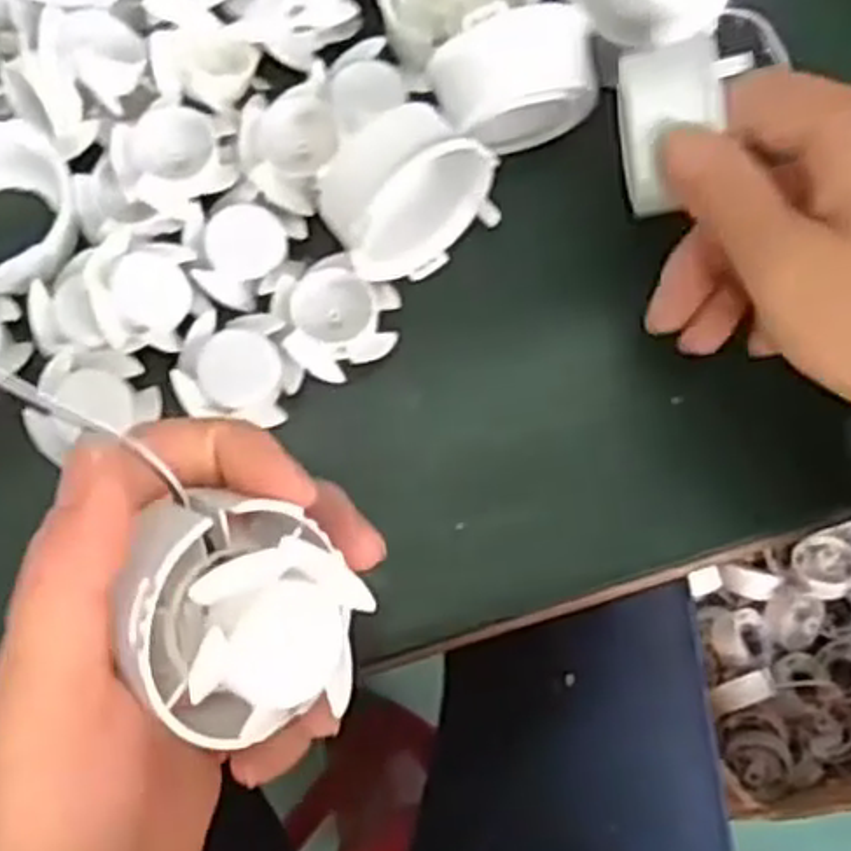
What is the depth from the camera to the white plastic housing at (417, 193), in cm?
35.1
